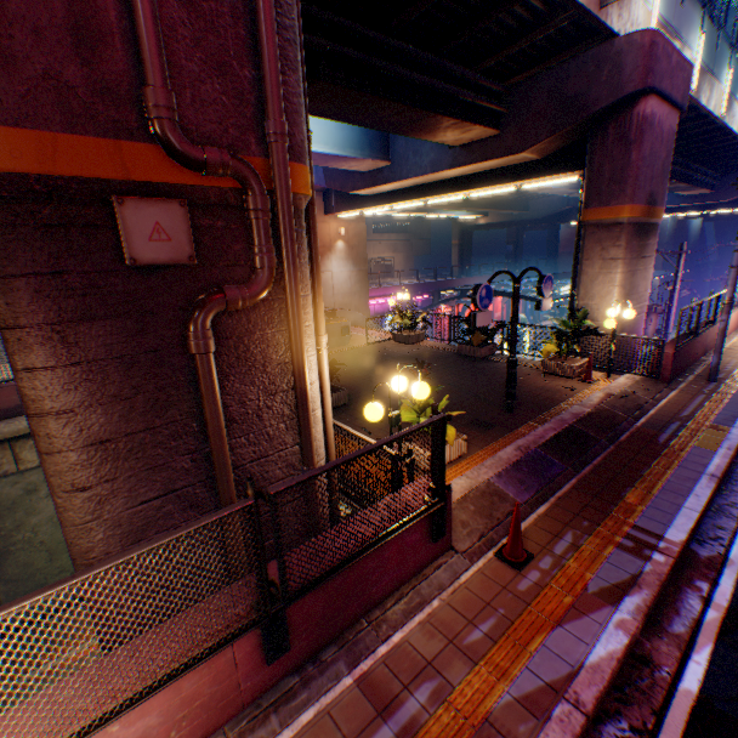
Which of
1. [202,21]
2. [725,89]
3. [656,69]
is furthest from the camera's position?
[725,89]

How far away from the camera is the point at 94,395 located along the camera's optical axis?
12.1 feet

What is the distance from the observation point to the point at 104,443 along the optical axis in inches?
151

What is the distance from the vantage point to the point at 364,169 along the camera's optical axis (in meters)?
18.1

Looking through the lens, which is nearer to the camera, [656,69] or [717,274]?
[656,69]

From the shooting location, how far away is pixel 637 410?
9.53 meters

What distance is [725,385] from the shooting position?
11.0 meters

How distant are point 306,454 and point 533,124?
507 inches

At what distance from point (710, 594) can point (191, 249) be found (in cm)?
731

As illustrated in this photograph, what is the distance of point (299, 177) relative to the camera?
4544mm

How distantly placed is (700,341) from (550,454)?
9927 millimetres

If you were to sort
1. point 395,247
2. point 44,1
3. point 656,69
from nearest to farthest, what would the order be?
point 44,1, point 656,69, point 395,247

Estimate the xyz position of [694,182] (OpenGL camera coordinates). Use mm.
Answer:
(24518, 14047, -28732)

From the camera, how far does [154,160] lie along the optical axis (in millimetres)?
3588

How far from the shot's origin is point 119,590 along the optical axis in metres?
4.21

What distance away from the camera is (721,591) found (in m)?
4.87

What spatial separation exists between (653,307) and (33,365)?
22157 millimetres

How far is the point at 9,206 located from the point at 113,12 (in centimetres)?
181

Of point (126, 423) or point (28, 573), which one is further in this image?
point (28, 573)

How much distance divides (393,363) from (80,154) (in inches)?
451

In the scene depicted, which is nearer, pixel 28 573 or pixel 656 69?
pixel 656 69

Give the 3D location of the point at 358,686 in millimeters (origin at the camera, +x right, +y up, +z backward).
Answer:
(-100, -3113, -3840)

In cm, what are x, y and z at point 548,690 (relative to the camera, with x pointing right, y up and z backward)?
(171, -307, -371)
